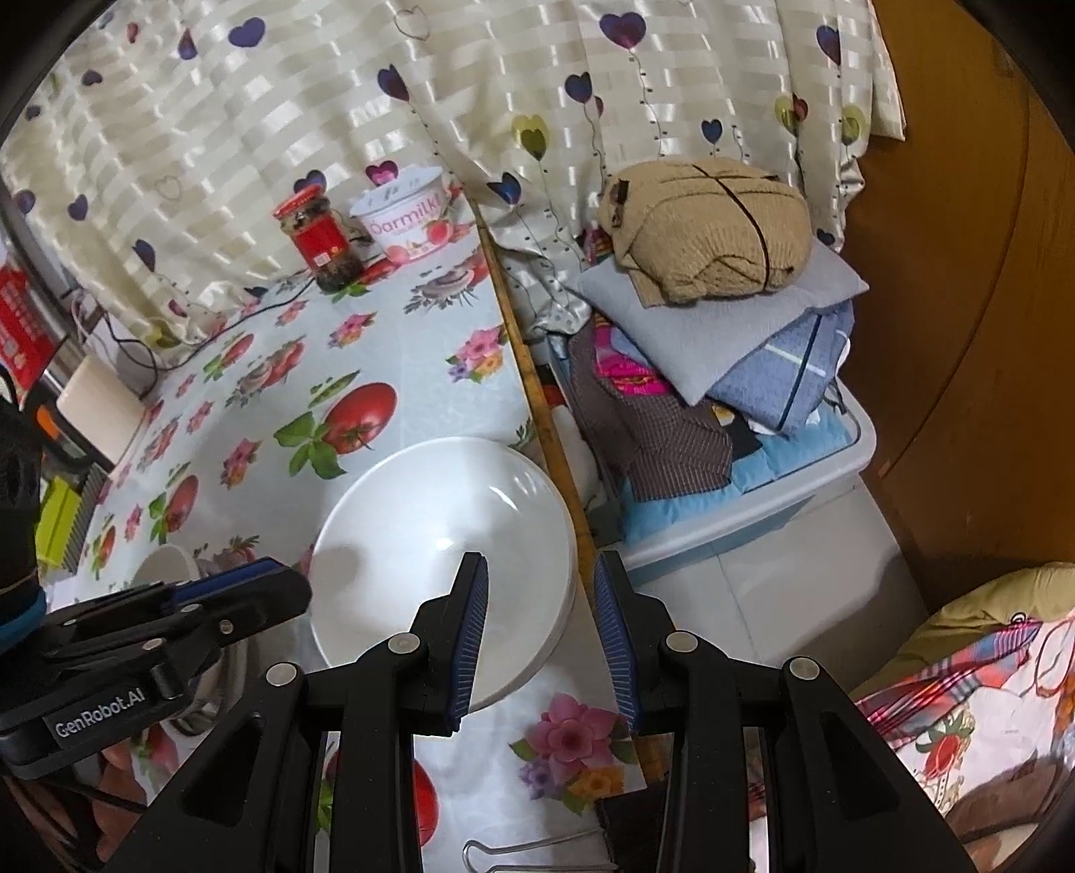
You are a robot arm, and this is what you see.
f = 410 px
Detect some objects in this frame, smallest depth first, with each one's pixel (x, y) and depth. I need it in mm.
- white plate: [396, 542]; 172 mm
- glass jar: [308, 217]; 352 mm
- brown knit garment: [688, 232]; 390 mm
- blue folded cloth: [778, 385]; 458 mm
- gray pillow: [694, 346]; 458 mm
- plastic storage box: [762, 510]; 504 mm
- blue folded cloth: [780, 455]; 505 mm
- brown knit garment: [666, 448]; 521 mm

